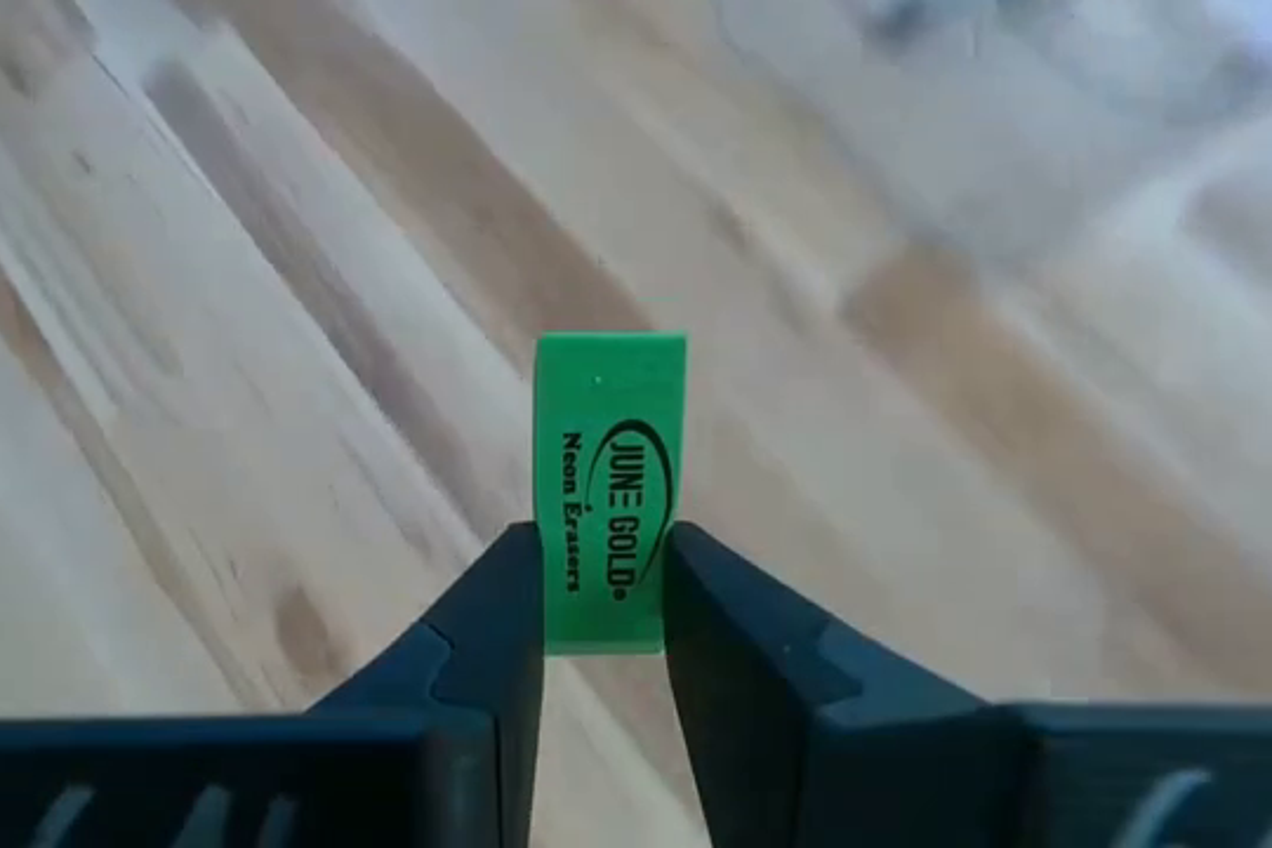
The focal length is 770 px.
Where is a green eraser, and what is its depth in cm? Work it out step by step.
Pixel: (608, 375)
Edges: (611, 333), (611, 651)
Apparent size = 651 − 333 = 318 px
Actual size ≈ 4.3 cm
Distance from the camera = focal length × actual size / apparent size = 770 × 4.3 / 318 = 10.4 cm
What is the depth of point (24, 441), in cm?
28.6
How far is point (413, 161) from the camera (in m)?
0.279
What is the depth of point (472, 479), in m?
0.252
